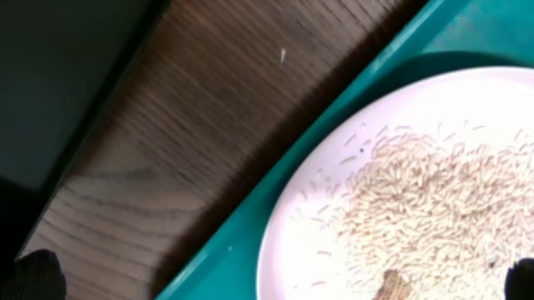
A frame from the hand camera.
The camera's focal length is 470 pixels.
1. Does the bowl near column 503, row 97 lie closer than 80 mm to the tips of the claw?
nope
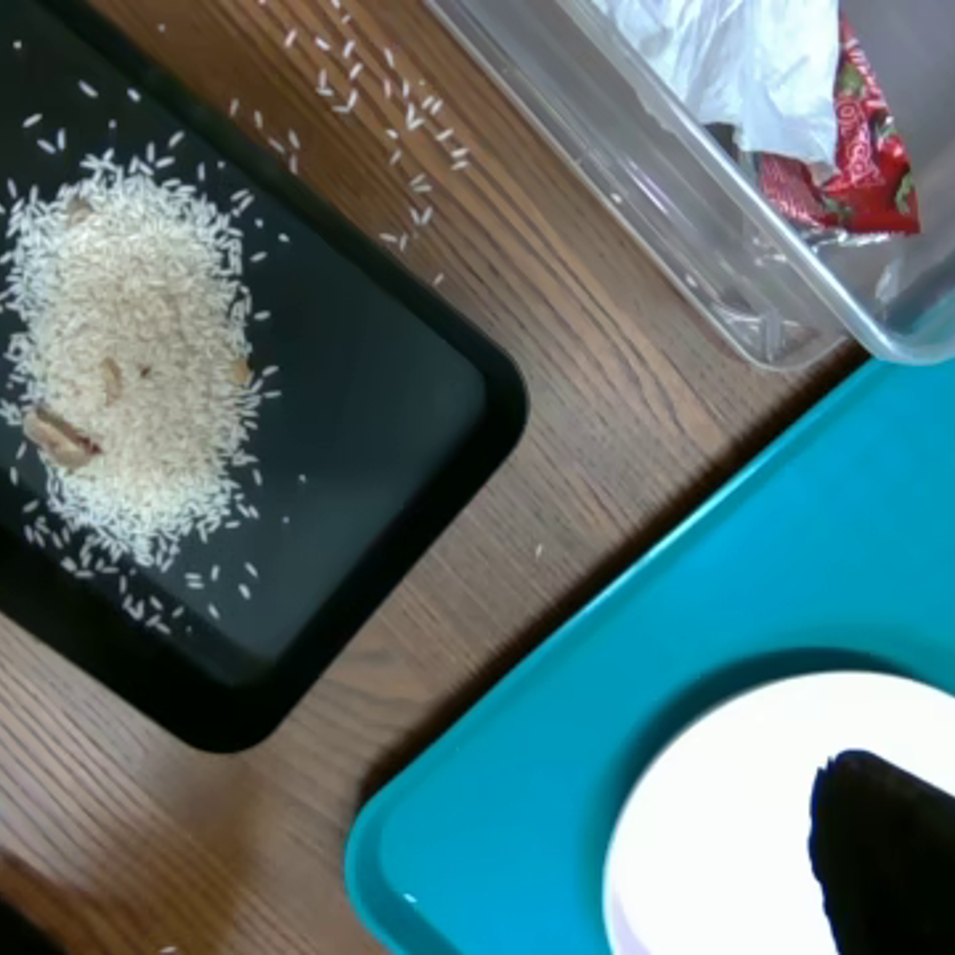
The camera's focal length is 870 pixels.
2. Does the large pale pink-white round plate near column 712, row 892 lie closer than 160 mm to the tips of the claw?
nope
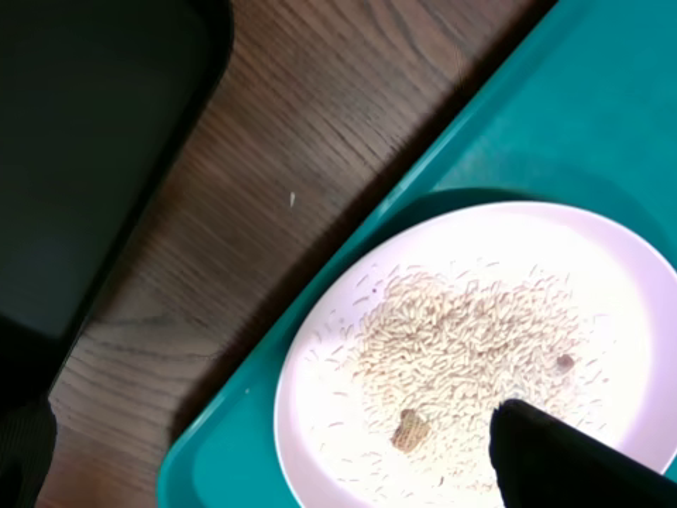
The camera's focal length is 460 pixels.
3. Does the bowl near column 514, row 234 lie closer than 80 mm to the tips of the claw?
nope
